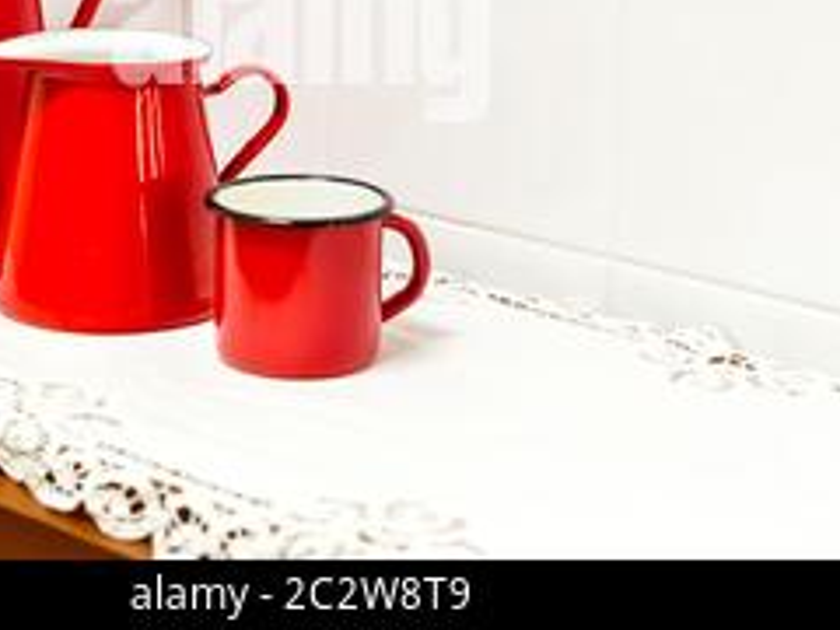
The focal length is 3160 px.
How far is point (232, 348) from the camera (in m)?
1.351
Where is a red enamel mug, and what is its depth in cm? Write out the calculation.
Pixel: (306, 274)
Opposite edges: (264, 376), (348, 180)
Apparent span = sqrt((348 - 264)^2 + (376 - 180)^2) = 213 px
True span ≈ 9.0 cm
Depth = focal length * true span / apparent span = 3160 * 9.0 / 213 = 133.5 cm
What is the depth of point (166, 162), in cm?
139.3
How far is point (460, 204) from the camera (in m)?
1.499
